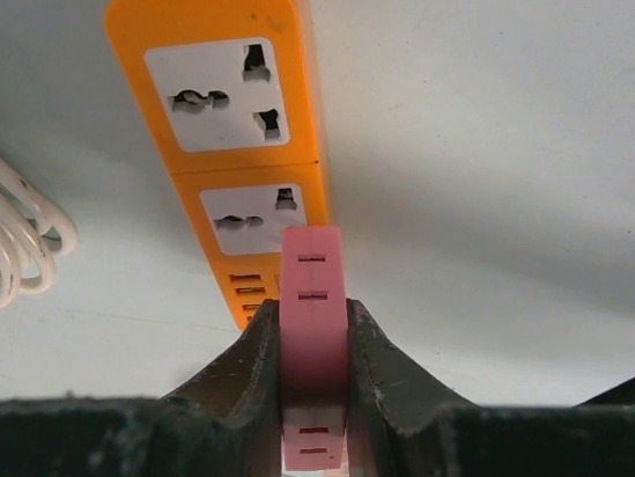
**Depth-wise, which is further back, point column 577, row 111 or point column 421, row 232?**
point column 421, row 232

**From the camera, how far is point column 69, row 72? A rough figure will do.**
0.17 meters

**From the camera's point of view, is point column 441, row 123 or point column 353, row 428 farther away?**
point column 441, row 123

